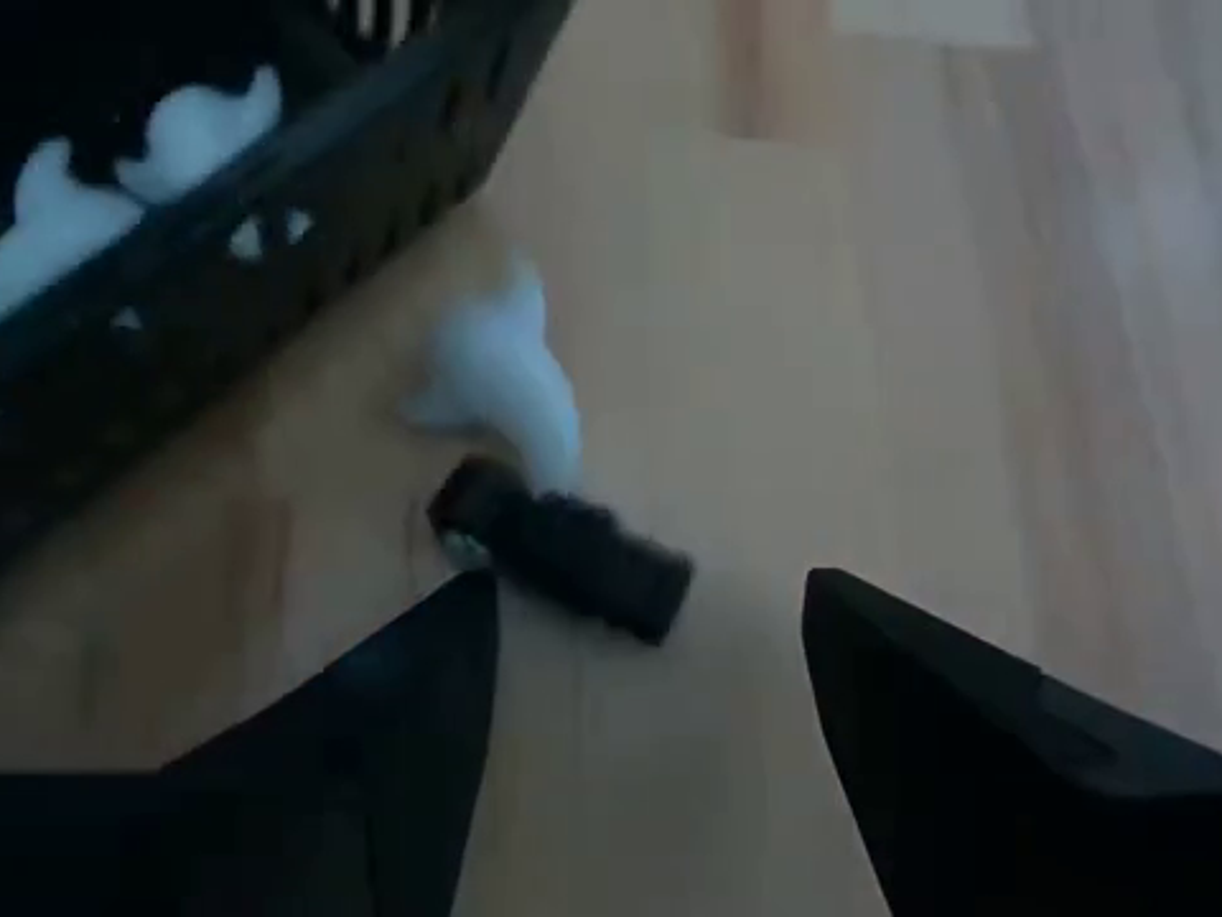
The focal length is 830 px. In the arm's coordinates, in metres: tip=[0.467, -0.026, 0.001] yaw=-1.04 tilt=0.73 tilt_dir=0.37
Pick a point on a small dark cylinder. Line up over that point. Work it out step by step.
Small dark cylinder: pixel (563, 546)
Where the gripper would land: (645, 609)
Gap right in the image ≈ -0.012 m
Gap up in the image ≈ 0.008 m
Image right, in the arm's axes = (cos(yaw), sin(yaw)) = (cos(-1.04), sin(-1.04)) = (0.506, -0.862)
Image up, in the arm's axes = (-sin(yaw), cos(yaw)) = (0.862, 0.506)
Move = gap right × image right + gap up × image up = -0.012 × (0.506, -0.862) + 0.008 × (0.862, 0.506) = (0.001, 0.014) m
Goal = tip + move = (0.467, -0.026) + (0.001, 0.014) = (0.468, -0.012) m
Distance to move = √(0.001² + 0.014²) = 0.014 m
Already lined up (within 0.02 m)? 0.014 < 0.02, so yes
